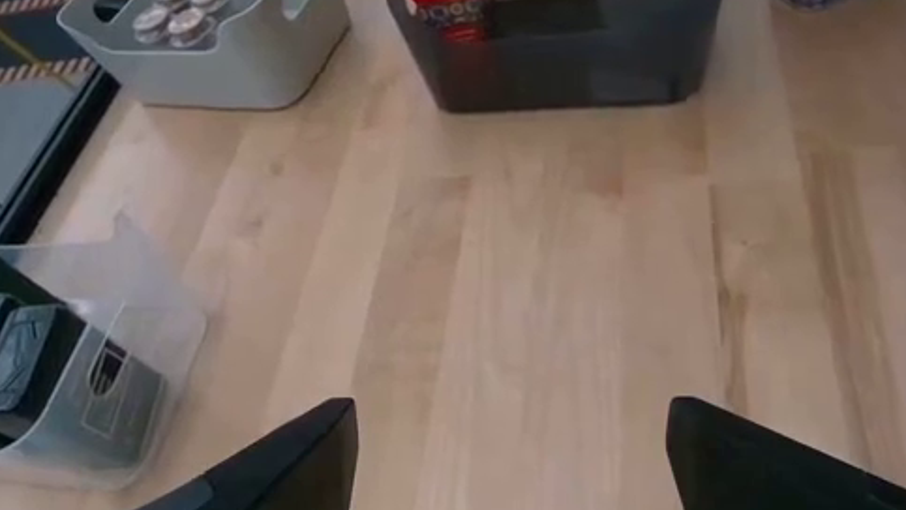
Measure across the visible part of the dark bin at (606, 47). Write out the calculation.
True size ~ 17.8 cm
Edge pixels: (409, 47), (708, 47)
Size in pixels = 708 - 409 = 299 px
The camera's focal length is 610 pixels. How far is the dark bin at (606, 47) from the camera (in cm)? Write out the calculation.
Depth = focal length * true size / size in pixels = 610 * 17.8 / 299 = 36.3 cm
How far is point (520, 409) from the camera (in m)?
0.299
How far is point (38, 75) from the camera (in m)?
2.418
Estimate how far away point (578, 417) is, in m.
0.289
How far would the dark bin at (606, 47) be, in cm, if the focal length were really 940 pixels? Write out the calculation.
Depth = focal length * true size / size in pixels = 940 * 17.8 / 299 = 56.0 cm
